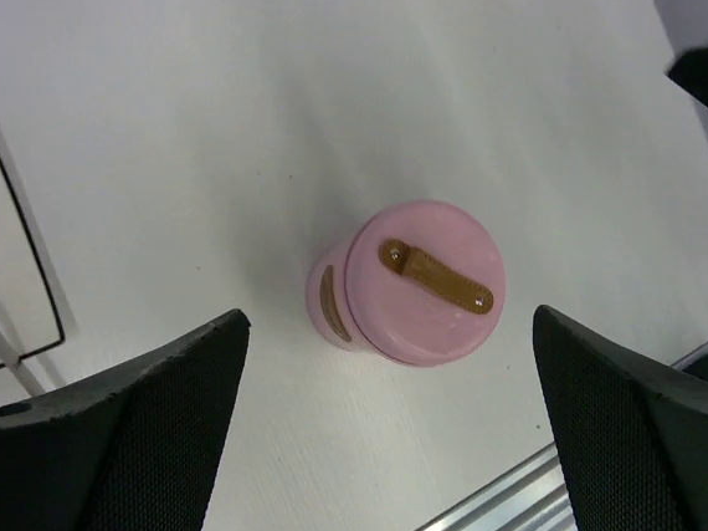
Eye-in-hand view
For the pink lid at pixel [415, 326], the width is 10.6 cm.
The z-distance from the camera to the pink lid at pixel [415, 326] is 29.9 cm.
